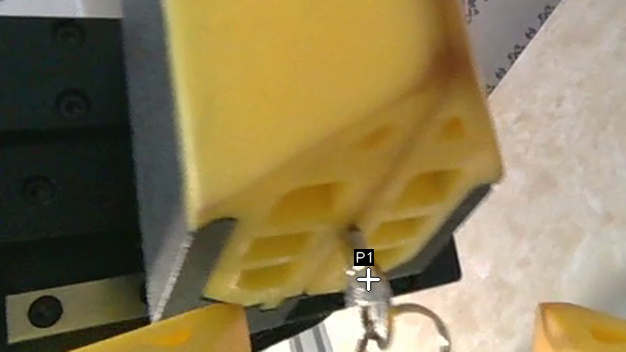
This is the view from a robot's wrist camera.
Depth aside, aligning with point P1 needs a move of 0.4 cm to the left and 0.0 cm up.
